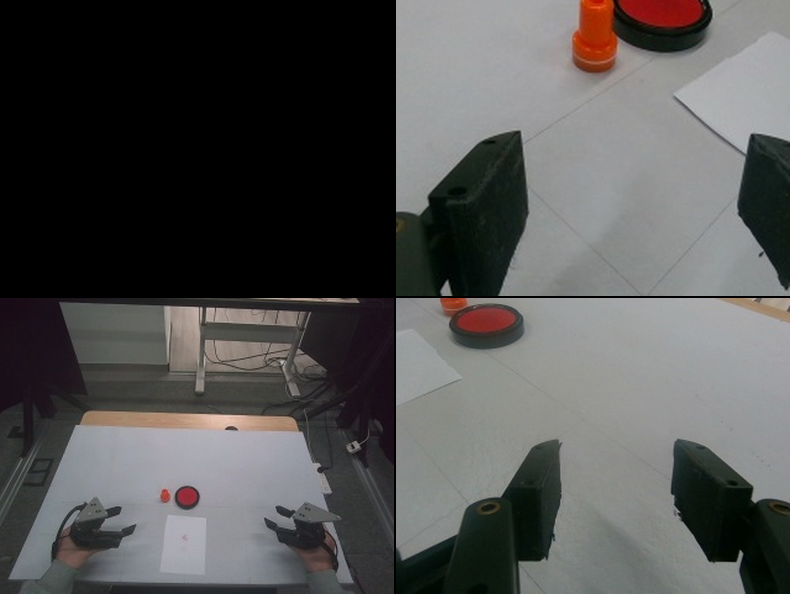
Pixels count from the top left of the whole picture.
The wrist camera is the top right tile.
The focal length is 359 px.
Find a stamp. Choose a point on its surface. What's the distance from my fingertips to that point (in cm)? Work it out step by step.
Where the fingertips would meet: at (626, 176), depth ≈ 10.8 cm
Stamp: at (594, 33), depth ≈ 19.1 cm
Forward = object depth - fingertip depth = 19.1 - 10.8 = 8.3 cm
Right of the fingertips ≈ -1.3 cm
Down from the fingertips ≈ -8.0 cm
Total distance = sqrt(forward^2 + right^2 + down^2) = sqrt(8.3^2 + (-1.3)^2 + (-8.0)^2) = 11.6 cm
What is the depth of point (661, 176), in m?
0.170
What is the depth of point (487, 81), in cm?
19.3
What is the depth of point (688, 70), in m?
0.215
